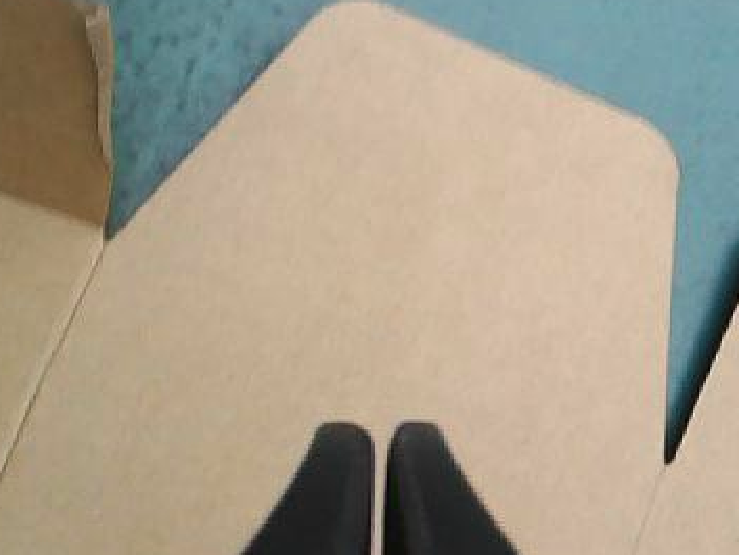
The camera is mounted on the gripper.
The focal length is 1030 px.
> the depth at the flat lid panel seen at (434, 233)? Give it in mm.
Looks like 320 millimetres.
> depth of pixel (603, 302)
Give it in mm.
Its depth is about 329 millimetres.
> From this vantage point, how far off is pixel (59, 541)? Give it in mm.
290 millimetres from the camera.
